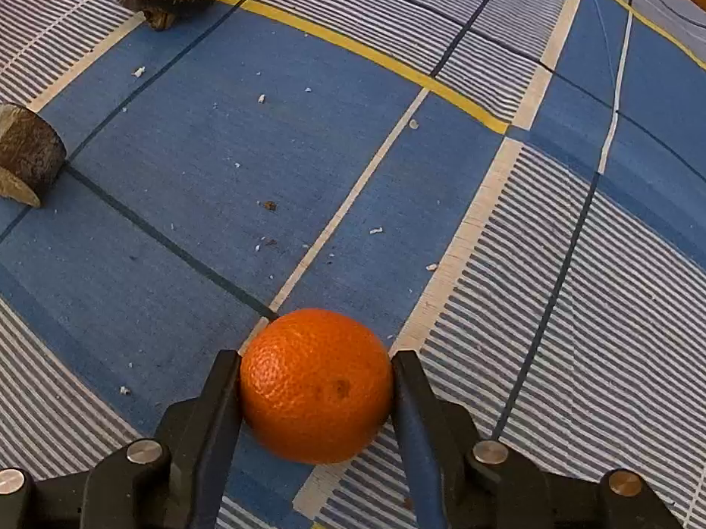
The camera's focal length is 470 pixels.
When the orange at [317, 384] is pulled away from the cut dark stub, which side of the orange at [317, 384] goes first, right or left?
right
To drag a cursor across this photo from the orange at [317, 384] to the cut dark stub, which way would you move the mouse, right or left?
left
Mirror this picture across its vertical midline: is the blue checked cloth at [477, 89] now right or left of centre?
left
